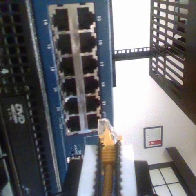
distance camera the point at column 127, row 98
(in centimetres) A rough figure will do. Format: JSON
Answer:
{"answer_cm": 404}
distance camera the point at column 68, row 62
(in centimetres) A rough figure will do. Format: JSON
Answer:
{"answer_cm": 16}
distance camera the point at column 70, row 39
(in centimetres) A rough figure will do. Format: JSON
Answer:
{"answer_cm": 15}
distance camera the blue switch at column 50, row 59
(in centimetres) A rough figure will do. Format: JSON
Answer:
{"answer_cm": 15}
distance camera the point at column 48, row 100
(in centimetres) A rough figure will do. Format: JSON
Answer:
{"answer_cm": 16}
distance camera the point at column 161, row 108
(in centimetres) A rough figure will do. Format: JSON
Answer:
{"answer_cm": 424}
